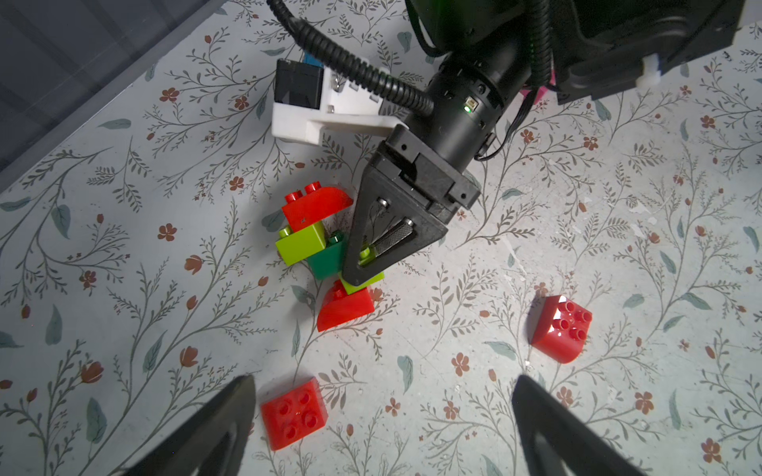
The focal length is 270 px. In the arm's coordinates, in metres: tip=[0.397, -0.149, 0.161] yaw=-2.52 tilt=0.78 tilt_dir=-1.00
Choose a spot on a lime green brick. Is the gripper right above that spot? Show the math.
Lime green brick: pixel (297, 245)
Where the gripper would land: (371, 352)
Gap right in the picture ≈ -0.055 m
Gap up in the picture ≈ 0.073 m
Picture right, in the arm's axes = (cos(yaw), sin(yaw)) = (cos(-2.52), sin(-2.52)) = (-0.813, -0.582)
Picture up, in the arm's axes = (-sin(yaw), cos(yaw)) = (0.582, -0.813)
Move = gap right * picture right + gap up * picture up = -0.055 * (-0.813, -0.582) + 0.073 * (0.582, -0.813) = (0.087, -0.027) m
Target = tip + move = (0.397, -0.149) + (0.087, -0.027) = (0.484, -0.176) m
Distance to move = sqrt(0.087^2 + (-0.027)^2) = 0.091 m
Lined up (within 0.02 m)? 0.091 >= 0.02, so no
